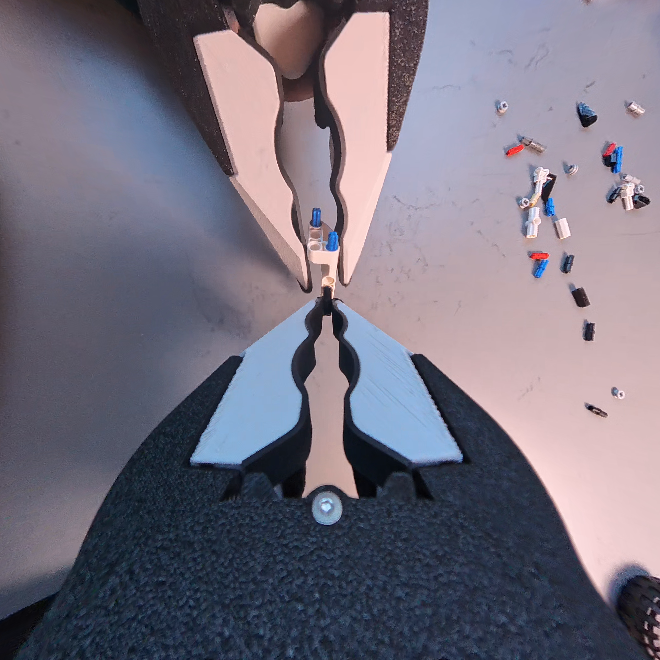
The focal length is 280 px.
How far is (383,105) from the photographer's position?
0.355ft

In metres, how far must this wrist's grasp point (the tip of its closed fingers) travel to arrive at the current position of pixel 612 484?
0.299

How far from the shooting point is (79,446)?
0.162 meters

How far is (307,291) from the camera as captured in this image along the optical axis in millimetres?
155

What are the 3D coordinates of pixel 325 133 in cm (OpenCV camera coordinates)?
(-0.3, -14.5, 20.5)

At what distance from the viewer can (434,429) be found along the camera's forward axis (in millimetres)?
71

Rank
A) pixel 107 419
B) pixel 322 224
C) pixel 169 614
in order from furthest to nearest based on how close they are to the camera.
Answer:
pixel 107 419, pixel 322 224, pixel 169 614

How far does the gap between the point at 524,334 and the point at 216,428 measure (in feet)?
0.817

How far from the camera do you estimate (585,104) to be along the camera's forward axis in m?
0.251

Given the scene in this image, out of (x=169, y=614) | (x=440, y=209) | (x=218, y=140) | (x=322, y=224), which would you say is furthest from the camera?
(x=440, y=209)

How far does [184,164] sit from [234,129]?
10.3 centimetres

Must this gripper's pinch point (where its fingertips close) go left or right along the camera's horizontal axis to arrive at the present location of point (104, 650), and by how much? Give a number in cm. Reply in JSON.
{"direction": "left", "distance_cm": 3.0}

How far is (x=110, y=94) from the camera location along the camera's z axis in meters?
0.176

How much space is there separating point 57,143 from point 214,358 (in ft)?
0.526

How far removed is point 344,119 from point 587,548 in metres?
0.359

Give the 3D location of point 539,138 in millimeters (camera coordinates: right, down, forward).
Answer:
(185, -169, 244)

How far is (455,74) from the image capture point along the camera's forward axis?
0.755ft

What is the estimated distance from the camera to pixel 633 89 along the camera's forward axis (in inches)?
10.65

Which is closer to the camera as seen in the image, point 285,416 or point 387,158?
point 285,416

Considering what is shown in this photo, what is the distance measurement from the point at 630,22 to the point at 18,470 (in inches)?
24.44

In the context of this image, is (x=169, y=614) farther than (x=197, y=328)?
No

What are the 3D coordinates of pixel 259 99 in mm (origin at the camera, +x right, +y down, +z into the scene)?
(-26, -85, 102)

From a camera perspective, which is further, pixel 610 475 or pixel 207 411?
pixel 610 475

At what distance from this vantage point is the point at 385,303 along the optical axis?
20.7 centimetres

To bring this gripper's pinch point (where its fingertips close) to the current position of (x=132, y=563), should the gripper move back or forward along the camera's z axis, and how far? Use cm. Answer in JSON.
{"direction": "back", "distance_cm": 10.8}

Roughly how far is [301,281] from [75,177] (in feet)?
0.516

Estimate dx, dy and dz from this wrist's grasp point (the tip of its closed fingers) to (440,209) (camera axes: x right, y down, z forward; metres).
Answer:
(0.088, -0.082, 0.068)
